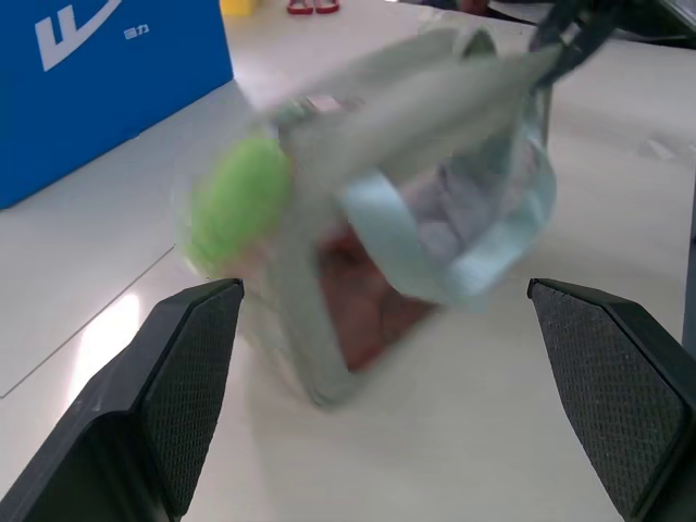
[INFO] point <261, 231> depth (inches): 7.1
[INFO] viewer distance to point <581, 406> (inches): 3.2
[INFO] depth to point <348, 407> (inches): 10.4
